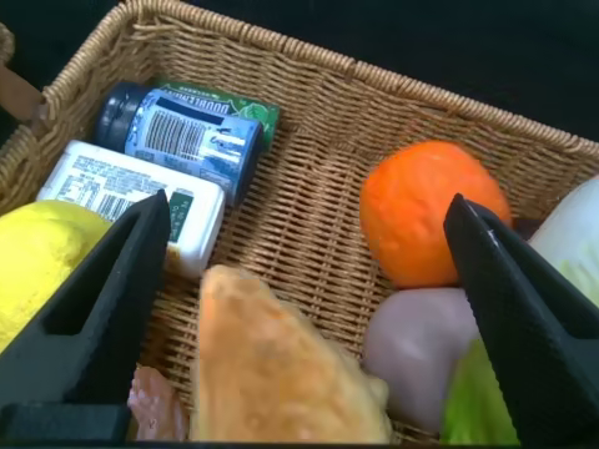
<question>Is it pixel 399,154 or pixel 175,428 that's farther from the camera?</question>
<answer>pixel 399,154</answer>
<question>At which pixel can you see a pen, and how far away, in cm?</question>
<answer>No pen visible</answer>
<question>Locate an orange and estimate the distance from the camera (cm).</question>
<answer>427,213, 19 centimeters</answer>
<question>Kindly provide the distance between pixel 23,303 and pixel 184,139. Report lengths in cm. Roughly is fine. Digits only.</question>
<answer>11</answer>
